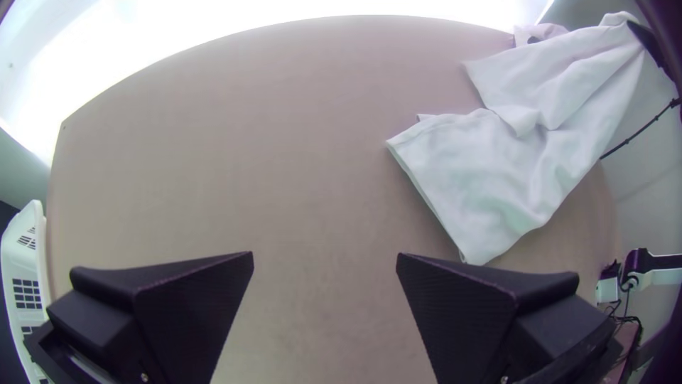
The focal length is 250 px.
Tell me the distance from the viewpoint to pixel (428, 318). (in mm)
Roughly 79mm.
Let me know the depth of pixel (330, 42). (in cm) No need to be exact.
Maybe 32cm.
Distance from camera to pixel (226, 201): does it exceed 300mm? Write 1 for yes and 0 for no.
0
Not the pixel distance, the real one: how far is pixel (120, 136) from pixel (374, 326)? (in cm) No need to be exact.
They're about 39cm apart.
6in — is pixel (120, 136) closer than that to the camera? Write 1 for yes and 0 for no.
0
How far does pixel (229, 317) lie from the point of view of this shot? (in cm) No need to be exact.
Looks like 8cm.
